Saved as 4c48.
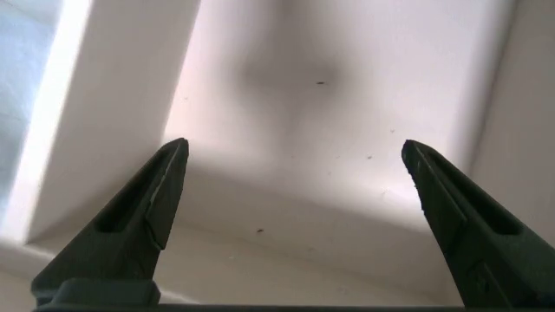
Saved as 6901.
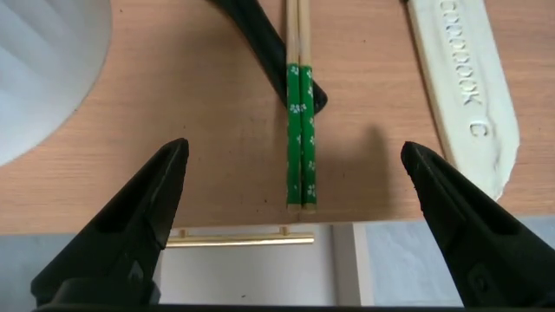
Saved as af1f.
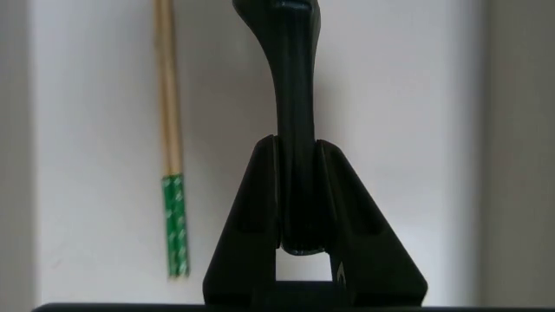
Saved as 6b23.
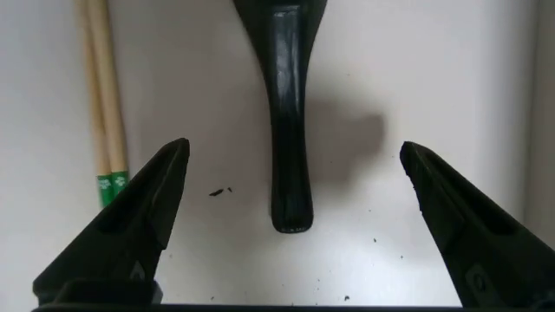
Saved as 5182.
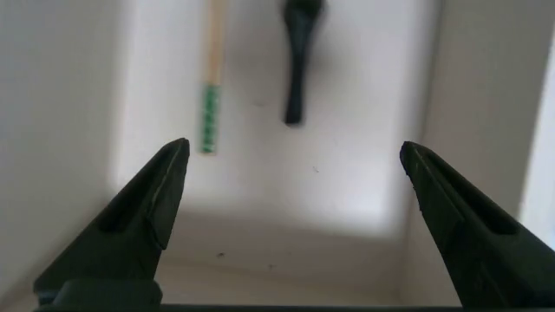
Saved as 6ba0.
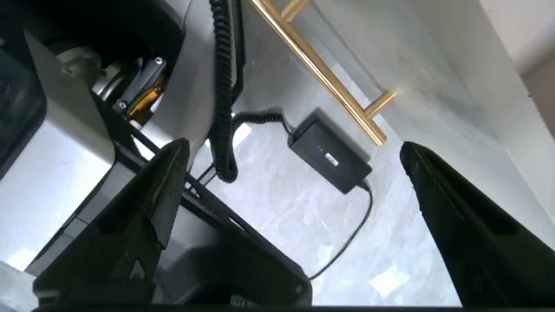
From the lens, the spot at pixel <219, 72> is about 434 millimetres away.
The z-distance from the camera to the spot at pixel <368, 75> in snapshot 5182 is 300 millimetres.
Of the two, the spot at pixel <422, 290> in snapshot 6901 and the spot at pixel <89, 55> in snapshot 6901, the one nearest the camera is the spot at pixel <89, 55> in snapshot 6901.
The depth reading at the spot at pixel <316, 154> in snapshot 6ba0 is 758 millimetres.
